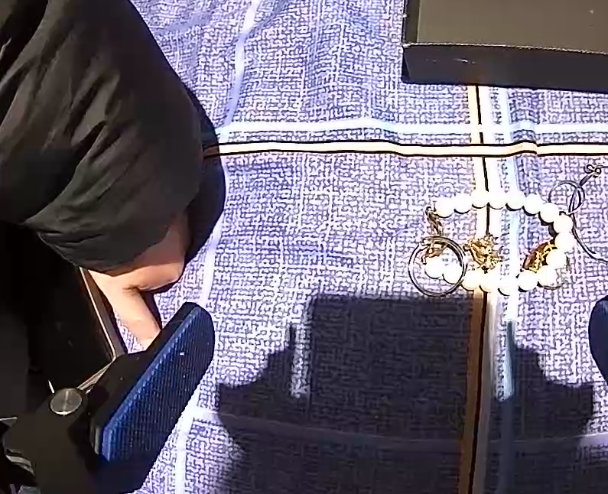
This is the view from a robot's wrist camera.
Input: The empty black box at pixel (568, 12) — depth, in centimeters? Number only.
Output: 23.7
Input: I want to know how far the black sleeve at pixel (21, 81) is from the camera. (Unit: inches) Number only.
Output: 5.8
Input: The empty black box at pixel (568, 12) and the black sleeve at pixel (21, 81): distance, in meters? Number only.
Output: 0.305
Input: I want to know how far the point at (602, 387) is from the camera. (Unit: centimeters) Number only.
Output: 19.8
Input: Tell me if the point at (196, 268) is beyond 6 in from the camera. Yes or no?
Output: yes
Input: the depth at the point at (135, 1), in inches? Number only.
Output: 13.1
